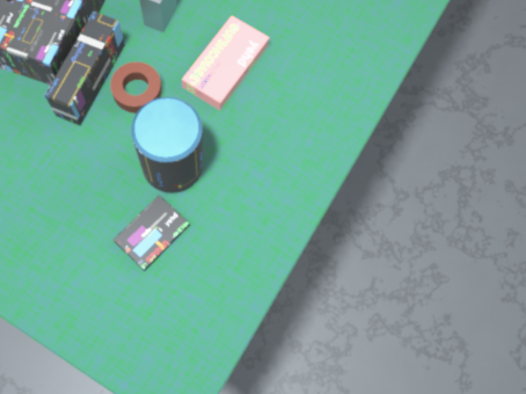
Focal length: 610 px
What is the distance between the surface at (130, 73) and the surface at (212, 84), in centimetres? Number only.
10.3

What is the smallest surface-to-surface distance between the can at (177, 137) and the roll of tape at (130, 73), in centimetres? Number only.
4.2

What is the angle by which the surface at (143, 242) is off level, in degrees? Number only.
0

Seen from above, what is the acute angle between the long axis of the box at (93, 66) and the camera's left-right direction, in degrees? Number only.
68

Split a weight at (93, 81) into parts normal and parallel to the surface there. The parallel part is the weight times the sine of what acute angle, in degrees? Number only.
90

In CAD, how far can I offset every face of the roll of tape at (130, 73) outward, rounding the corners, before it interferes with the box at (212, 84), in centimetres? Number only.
2.6

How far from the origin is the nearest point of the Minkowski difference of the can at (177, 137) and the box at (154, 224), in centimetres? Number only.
0.6

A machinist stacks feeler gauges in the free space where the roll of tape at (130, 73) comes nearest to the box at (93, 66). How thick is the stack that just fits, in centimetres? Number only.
1.2

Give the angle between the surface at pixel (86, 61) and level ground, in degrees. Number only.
1

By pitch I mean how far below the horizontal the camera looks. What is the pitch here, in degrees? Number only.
71

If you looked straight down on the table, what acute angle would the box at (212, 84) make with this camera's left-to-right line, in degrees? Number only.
57

